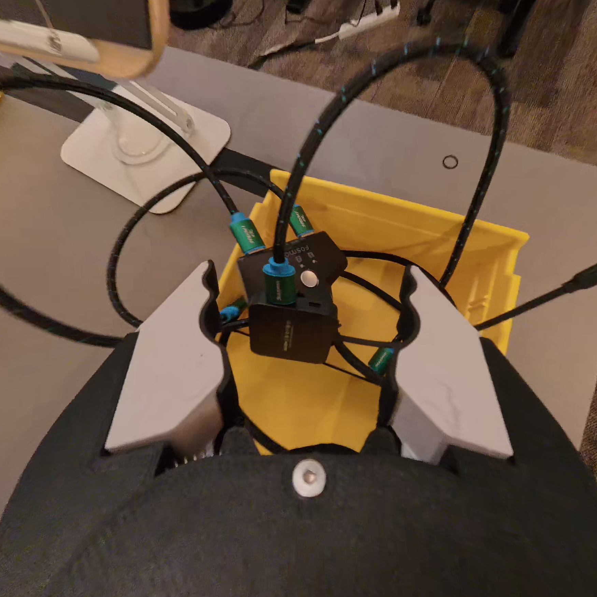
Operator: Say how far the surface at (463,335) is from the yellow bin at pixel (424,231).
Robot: 0.179 meters
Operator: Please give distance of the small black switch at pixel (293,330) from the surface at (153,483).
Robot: 0.146 meters
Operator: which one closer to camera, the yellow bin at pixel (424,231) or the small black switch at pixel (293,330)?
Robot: The small black switch
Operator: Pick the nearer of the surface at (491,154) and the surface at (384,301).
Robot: The surface at (491,154)
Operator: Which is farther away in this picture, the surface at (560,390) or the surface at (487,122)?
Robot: The surface at (487,122)
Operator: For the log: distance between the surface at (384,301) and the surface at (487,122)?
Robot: 1.289 meters
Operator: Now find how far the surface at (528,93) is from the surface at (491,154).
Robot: 1.506 meters
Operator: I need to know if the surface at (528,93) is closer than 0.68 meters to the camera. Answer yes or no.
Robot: No
